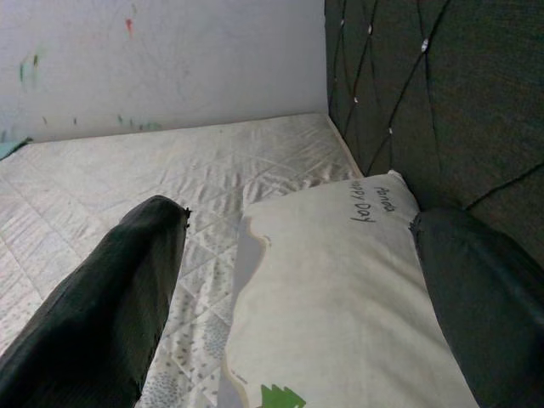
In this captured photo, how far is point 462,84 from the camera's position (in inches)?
16.54

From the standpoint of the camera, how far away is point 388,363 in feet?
1.003

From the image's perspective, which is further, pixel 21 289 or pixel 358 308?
pixel 21 289

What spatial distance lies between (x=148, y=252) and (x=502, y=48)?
0.407 m

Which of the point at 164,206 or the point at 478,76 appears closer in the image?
the point at 164,206

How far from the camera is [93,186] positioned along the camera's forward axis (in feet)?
3.437

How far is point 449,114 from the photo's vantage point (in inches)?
18.10

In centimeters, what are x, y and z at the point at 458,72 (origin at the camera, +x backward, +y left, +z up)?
(-42.8, -23.0, 15.9)

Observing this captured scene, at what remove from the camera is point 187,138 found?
1.312m

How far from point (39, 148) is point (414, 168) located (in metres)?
1.438

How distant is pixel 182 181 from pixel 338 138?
51.6 centimetres

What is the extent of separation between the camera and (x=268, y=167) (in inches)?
40.66

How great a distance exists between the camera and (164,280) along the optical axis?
8.4 cm

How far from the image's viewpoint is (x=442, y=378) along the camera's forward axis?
0.292m

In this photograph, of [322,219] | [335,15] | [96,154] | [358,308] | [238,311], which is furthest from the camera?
[96,154]

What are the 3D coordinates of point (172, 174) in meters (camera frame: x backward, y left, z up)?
(-1.060, 0.302, 0.081)

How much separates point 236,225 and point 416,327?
0.528 metres

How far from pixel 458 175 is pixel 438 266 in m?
0.420

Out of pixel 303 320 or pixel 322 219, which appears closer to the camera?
pixel 303 320

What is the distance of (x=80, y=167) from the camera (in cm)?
118.1

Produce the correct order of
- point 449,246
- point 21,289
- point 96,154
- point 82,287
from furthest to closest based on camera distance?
point 96,154 → point 21,289 → point 449,246 → point 82,287

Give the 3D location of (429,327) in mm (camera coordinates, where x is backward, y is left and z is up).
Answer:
(-328, -149, -119)

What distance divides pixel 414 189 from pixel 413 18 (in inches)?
10.73
